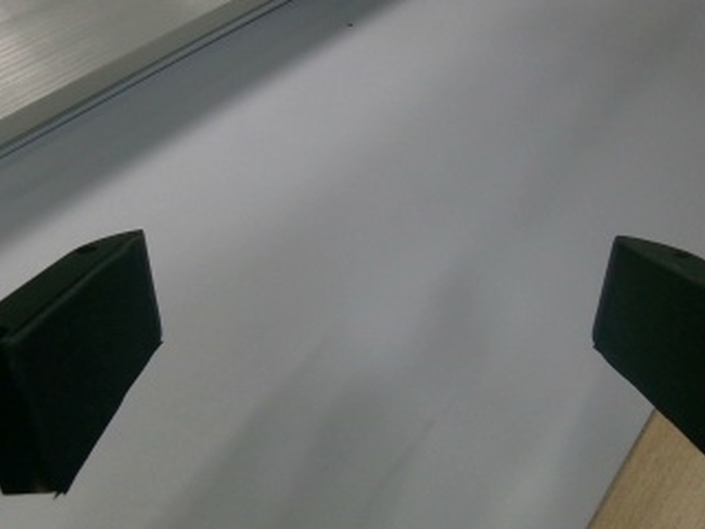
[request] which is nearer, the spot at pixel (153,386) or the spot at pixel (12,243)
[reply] the spot at pixel (153,386)
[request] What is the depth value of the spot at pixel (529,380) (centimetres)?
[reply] 14.4 cm
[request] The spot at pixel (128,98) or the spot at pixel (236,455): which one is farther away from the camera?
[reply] the spot at pixel (128,98)
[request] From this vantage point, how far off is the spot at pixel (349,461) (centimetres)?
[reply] 13.0 cm
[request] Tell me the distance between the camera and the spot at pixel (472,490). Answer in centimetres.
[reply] 12.6 cm
